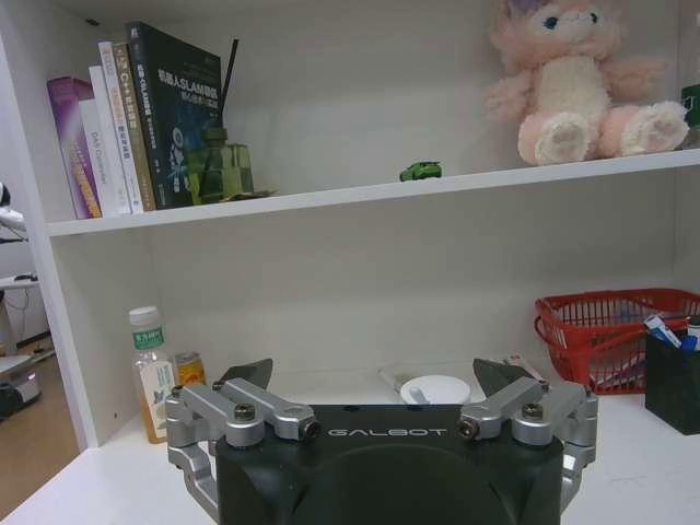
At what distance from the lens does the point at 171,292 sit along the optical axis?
0.86 metres

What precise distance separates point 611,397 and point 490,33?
1.912ft

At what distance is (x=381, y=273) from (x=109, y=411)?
510 millimetres

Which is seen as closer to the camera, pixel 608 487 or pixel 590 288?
pixel 608 487

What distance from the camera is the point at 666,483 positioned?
1.496ft

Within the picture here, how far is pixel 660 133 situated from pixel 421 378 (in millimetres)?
421

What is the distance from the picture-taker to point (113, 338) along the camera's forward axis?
71.2 cm

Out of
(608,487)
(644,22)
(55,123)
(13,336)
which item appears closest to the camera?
(608,487)

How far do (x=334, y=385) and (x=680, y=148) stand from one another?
2.157 feet

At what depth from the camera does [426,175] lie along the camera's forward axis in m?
0.57

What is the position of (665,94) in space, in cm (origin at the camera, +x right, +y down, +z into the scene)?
(50.6, -28.1, 68.8)

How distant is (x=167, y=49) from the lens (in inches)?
25.06

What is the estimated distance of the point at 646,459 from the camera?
19.51 inches

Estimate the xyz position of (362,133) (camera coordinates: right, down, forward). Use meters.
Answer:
(0.019, -0.239, 0.762)

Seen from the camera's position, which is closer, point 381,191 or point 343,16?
point 381,191

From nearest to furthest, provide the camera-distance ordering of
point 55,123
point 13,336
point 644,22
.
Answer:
point 55,123, point 644,22, point 13,336

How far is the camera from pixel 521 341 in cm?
80.5

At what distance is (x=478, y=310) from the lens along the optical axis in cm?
80.2

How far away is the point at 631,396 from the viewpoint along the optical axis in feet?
2.08

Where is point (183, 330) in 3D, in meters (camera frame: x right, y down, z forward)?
(-0.341, 0.126, 0.869)

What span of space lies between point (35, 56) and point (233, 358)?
1.925 feet

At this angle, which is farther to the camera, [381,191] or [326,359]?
[326,359]

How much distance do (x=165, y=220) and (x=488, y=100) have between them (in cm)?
48.1
